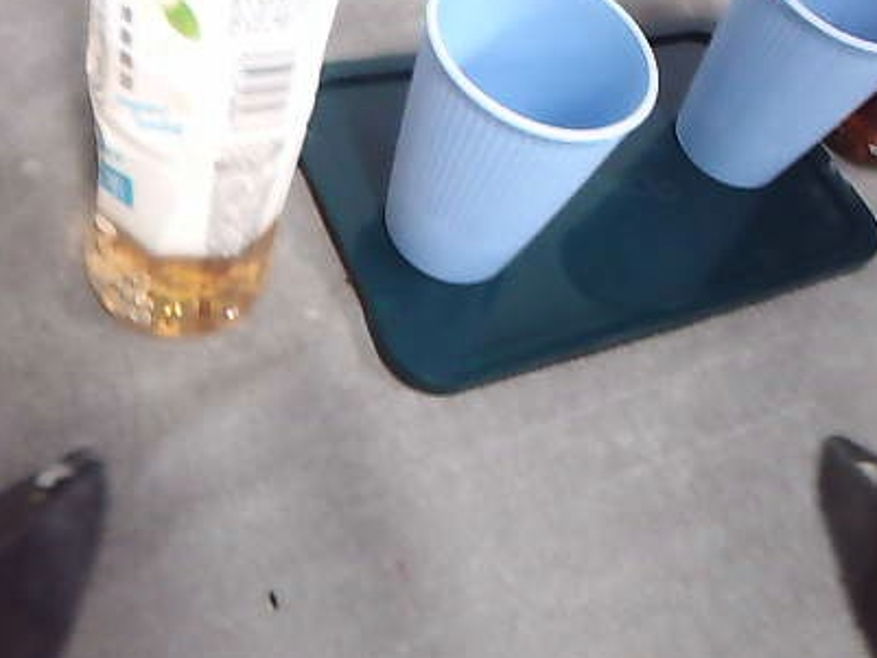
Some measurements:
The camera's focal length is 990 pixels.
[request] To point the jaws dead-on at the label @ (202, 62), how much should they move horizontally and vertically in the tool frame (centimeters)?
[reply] left by 6.5, up by 2.5
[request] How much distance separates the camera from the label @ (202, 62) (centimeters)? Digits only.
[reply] 24.4
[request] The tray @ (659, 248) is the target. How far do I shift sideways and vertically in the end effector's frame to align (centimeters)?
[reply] right by 8.7, down by 9.3
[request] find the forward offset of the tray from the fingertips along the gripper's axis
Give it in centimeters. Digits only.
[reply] 31.4
